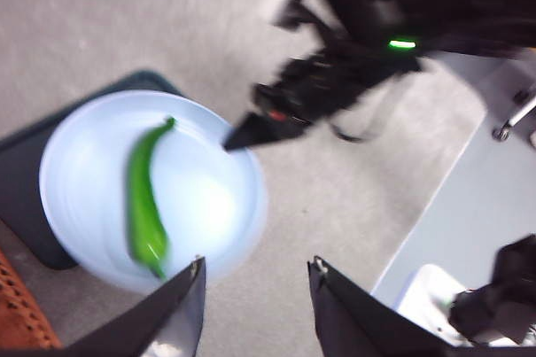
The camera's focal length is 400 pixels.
| the blue plate located at (x=85, y=166) from gripper fingertips | 25.4 centimeters |
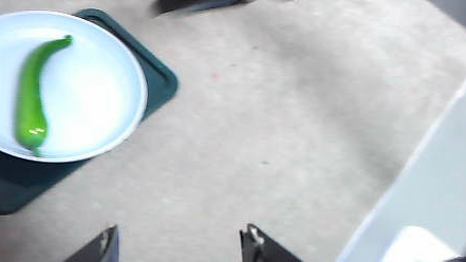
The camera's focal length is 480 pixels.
| the plate located at (x=96, y=100) from gripper fingertips | 42.5 centimeters |
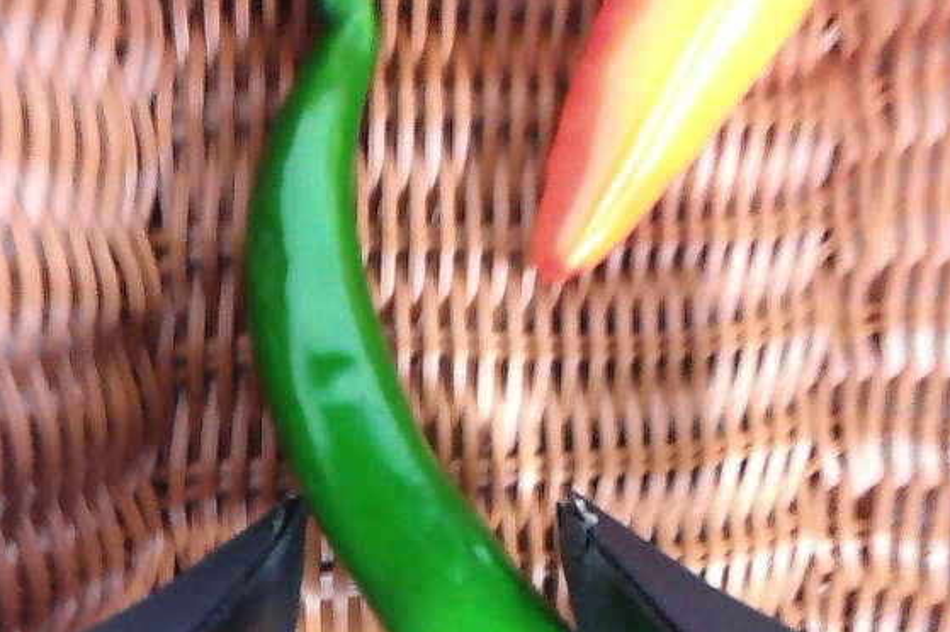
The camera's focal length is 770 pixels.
| the pepper located at (x=373, y=449) from gripper fingertips | 2.0 centimeters |
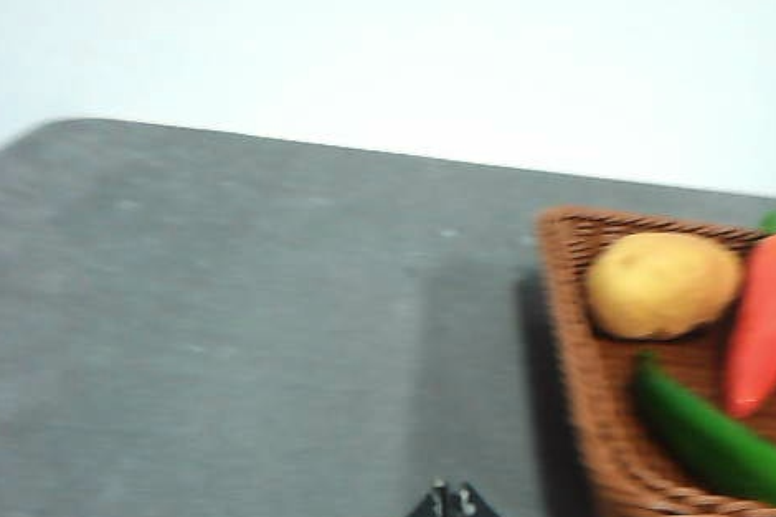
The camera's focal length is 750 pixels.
| the orange carrot from gripper fingertips | 33.1 centimeters |
